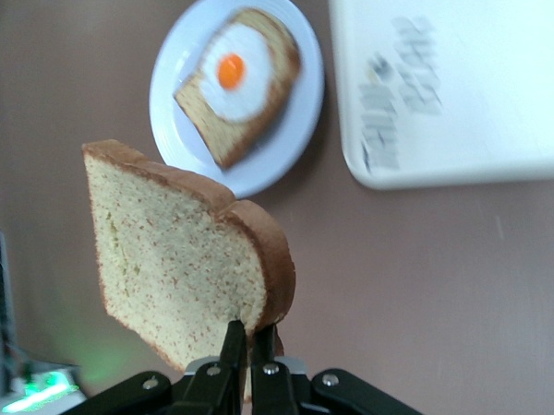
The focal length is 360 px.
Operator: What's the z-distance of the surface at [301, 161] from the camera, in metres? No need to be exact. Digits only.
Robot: 0.37
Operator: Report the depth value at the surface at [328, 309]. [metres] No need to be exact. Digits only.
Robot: 0.36
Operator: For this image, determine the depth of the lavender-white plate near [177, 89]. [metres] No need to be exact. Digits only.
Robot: 0.41
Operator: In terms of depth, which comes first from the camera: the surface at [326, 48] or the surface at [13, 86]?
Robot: surface at [326, 48]
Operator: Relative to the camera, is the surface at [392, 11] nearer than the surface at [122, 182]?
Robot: No.
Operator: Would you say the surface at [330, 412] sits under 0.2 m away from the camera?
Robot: Yes.
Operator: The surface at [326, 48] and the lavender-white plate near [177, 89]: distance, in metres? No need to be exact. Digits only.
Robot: 0.17
